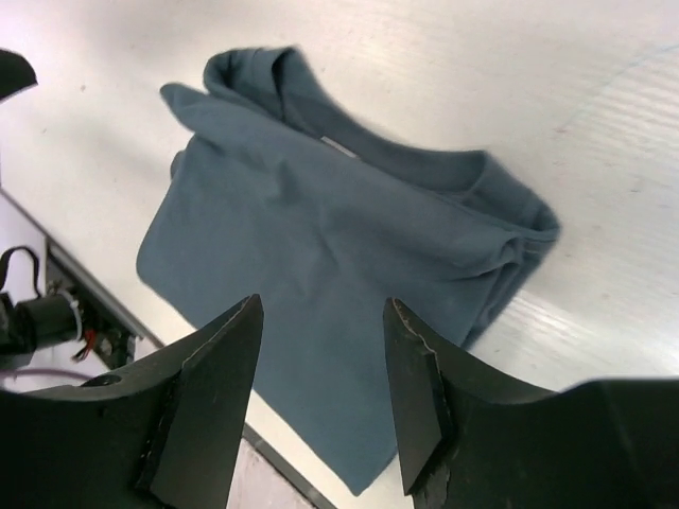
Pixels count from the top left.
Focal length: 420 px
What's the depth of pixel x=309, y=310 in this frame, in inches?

It's 10 inches away.

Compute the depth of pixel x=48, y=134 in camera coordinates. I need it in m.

0.50 metres.

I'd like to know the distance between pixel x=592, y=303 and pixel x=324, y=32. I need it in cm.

roughly 21 centimetres

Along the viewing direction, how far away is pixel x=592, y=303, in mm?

About 190 millimetres.

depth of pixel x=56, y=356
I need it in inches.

Around 25 inches.

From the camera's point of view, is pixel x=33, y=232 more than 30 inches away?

No

